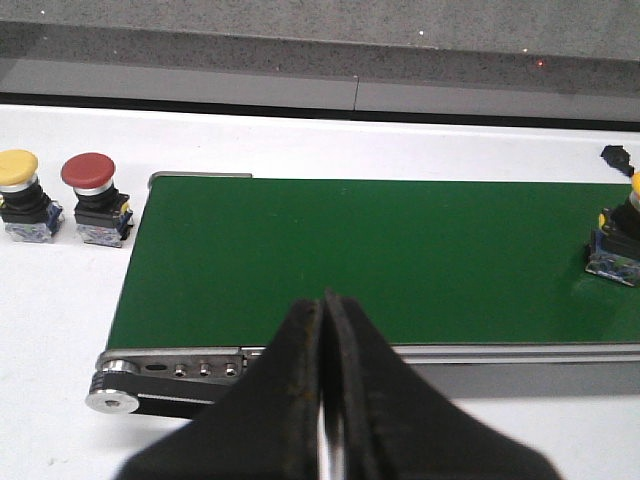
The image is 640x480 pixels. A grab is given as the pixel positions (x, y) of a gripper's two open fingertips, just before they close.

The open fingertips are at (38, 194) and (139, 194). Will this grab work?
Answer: No

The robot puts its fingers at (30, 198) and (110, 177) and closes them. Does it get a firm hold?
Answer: No

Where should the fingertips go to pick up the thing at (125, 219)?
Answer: [[56, 208], [136, 186]]

